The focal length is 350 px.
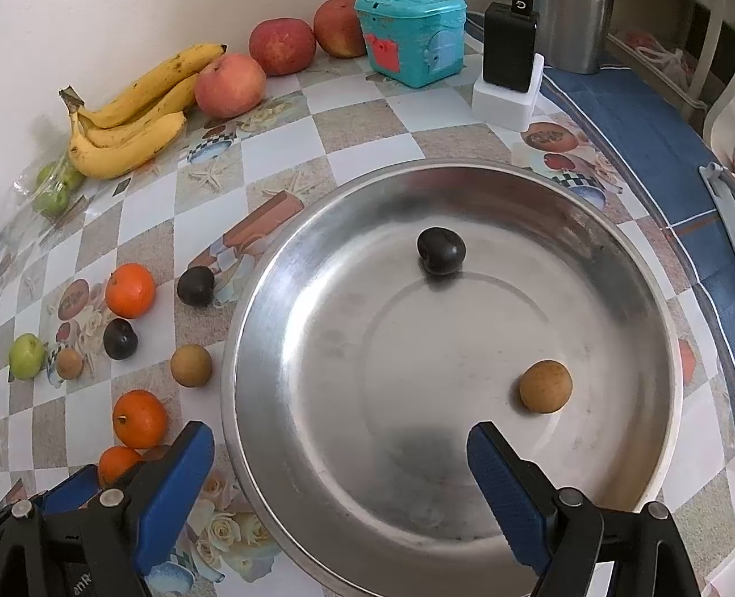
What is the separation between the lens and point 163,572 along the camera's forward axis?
0.451 ft

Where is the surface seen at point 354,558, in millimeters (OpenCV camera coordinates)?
(-4, 114, 123)

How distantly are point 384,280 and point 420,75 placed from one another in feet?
0.68

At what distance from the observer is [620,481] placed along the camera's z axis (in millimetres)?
121

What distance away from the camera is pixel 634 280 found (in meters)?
0.15

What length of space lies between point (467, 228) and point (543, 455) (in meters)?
0.14

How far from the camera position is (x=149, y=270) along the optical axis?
0.770 ft

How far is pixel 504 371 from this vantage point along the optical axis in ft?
0.56

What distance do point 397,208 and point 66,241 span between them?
360 millimetres

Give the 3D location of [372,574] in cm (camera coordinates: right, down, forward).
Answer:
(0.5, 11.9, 11.6)

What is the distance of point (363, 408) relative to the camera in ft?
0.57

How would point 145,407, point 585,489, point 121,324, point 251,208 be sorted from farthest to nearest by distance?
point 251,208 → point 121,324 → point 145,407 → point 585,489

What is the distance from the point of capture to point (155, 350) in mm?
206

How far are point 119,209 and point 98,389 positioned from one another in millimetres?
182

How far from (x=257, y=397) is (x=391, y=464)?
0.07 meters

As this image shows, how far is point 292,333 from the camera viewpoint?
0.19 meters

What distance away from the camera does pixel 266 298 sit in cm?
17.7

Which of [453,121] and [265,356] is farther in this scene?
[453,121]

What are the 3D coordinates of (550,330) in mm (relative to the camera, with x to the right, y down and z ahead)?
(103, 16, 175)

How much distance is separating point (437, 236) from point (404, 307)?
4.3cm

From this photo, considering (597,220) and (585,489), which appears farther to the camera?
(597,220)

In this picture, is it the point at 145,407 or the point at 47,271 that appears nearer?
the point at 145,407

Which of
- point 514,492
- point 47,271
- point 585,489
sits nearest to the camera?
point 514,492
